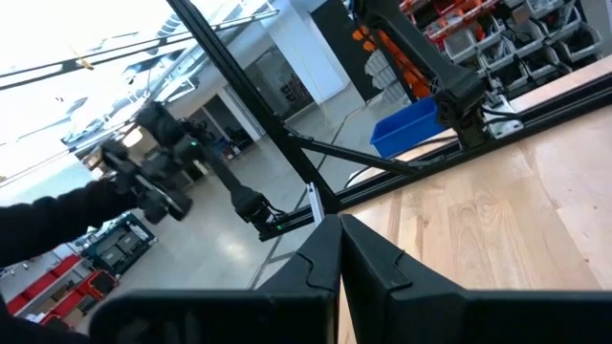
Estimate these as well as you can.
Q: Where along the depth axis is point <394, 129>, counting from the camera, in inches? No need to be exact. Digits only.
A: 102
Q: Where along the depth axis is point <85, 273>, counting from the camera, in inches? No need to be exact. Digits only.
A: 171
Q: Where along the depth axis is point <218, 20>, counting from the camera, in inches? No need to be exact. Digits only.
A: 185
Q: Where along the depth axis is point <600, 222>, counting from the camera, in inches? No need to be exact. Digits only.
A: 14
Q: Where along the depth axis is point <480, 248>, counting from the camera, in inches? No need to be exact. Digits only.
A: 17
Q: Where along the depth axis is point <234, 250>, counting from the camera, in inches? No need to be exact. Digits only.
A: 131
